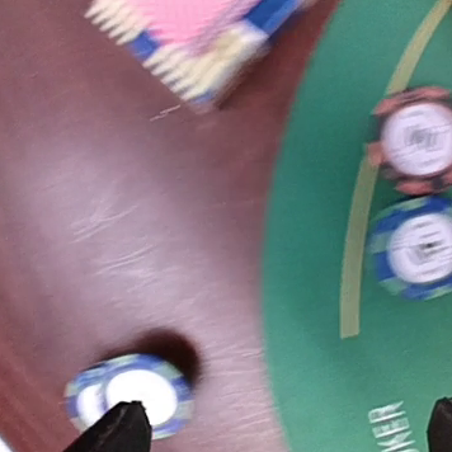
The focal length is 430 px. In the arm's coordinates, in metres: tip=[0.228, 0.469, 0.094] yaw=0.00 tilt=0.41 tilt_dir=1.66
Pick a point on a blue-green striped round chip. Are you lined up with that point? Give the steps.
Blue-green striped round chip: at (424, 241)
Going straight down, the gripper lands at: (297, 331)
Offset right in the picture ~ 0.048 m
Offset up in the picture ~ 0.037 m
Picture right, in the arm's axes = (cos(yaw), sin(yaw)) = (cos(0.00), sin(0.00)) = (1.000, 0.000)
Picture up, in the arm's axes = (-sin(yaw), cos(yaw)) = (0.000, 1.000)
Move = offset right * picture right + offset up * picture up = 0.048 * (1.000, 0.000) + 0.037 * (0.000, 1.000) = (0.048, 0.037) m
New position = tip + move = (0.228, 0.469) + (0.048, 0.037) = (0.276, 0.506) m
Distance to move = sqrt(0.048**2 + 0.037**2) = 0.061 m
Lined up (within 0.02 m)? 0.061 >= 0.02, so no
